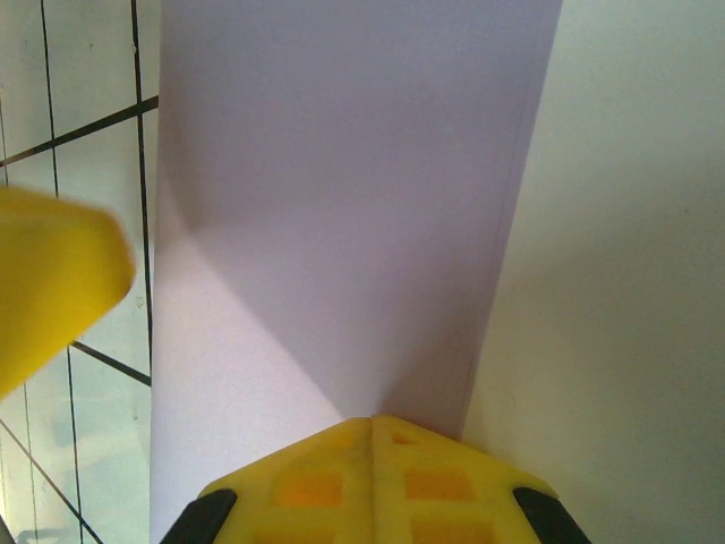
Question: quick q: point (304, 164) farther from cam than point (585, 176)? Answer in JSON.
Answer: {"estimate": true}

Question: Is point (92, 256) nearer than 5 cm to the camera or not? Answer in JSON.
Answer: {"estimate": false}

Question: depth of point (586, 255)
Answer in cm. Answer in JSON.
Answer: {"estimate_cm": 6.6}

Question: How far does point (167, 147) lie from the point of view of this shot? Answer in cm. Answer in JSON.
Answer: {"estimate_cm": 14.6}

